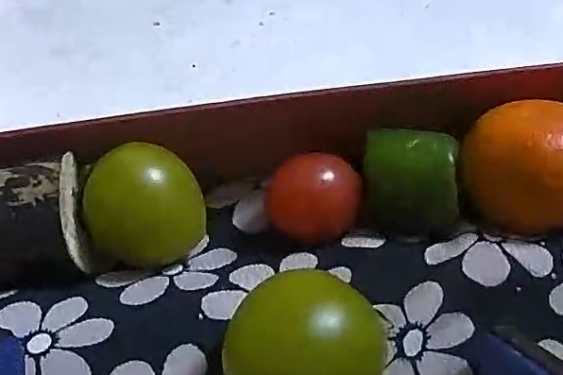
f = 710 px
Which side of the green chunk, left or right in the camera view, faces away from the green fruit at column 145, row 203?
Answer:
right
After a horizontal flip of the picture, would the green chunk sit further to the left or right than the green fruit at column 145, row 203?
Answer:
left
